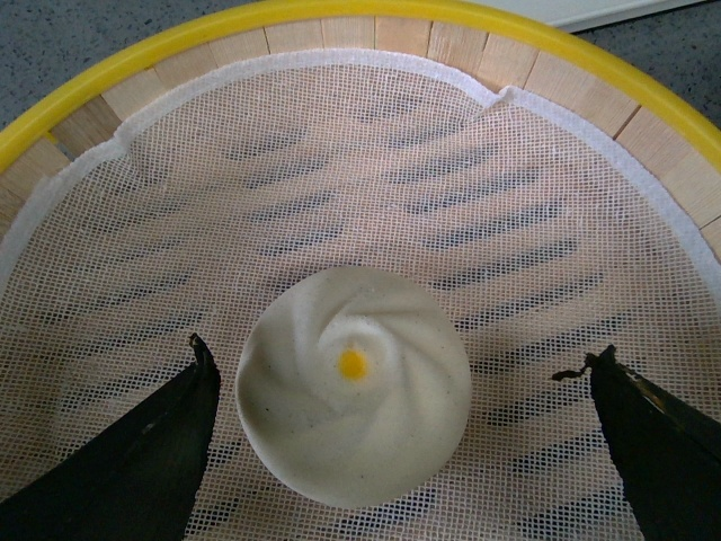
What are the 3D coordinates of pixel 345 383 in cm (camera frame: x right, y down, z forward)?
(-0.3, 2.1, 8.8)

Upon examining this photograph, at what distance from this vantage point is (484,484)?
0.11 metres

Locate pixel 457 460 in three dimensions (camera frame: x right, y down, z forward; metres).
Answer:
(0.025, 0.047, 0.114)

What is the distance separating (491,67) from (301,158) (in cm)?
6.6

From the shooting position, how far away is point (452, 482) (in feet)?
0.37

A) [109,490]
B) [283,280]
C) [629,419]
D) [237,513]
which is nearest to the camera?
[109,490]

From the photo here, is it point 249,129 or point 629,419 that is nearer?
point 629,419

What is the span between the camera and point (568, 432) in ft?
0.38

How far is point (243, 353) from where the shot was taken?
0.10 meters

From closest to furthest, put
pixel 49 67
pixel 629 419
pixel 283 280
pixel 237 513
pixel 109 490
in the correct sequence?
pixel 109 490 < pixel 629 419 < pixel 237 513 < pixel 283 280 < pixel 49 67

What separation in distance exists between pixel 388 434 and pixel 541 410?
0.05 metres

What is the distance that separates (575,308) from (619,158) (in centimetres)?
4.5

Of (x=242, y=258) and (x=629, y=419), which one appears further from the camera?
(x=242, y=258)

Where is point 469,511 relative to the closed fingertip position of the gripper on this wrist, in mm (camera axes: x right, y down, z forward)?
(18, 36, 9)

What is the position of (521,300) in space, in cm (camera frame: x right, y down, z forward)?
(4.7, 0.7, 13.1)

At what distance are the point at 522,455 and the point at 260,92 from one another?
0.13 meters

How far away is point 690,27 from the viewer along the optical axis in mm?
207

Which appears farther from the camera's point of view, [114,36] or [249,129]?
[114,36]

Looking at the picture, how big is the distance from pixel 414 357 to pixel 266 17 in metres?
0.11

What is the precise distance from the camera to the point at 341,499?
92 millimetres

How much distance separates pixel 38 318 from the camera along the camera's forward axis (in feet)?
0.41

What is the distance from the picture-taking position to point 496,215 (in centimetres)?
14.1

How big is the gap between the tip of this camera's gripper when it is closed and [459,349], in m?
0.01

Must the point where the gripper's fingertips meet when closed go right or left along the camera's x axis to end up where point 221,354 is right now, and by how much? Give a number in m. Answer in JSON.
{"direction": "left", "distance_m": 0.048}

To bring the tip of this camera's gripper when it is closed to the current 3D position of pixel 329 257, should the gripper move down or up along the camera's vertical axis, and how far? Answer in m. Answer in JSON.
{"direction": "up", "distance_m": 0.027}

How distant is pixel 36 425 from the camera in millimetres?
115

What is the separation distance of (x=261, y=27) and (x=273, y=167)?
0.04 m
